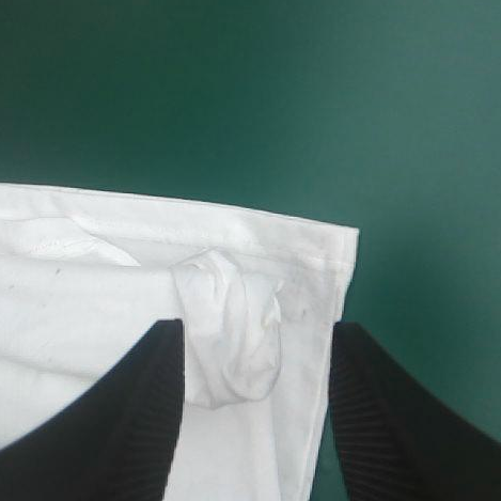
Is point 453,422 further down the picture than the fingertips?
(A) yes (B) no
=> (A)
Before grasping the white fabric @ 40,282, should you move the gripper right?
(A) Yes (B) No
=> (B)
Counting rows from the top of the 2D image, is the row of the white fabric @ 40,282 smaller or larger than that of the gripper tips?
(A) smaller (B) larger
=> (A)
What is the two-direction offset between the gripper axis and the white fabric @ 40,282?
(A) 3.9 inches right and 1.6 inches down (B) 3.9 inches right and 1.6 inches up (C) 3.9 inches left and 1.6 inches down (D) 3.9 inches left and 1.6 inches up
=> (C)
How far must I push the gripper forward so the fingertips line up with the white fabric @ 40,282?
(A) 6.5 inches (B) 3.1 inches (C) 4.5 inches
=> (C)
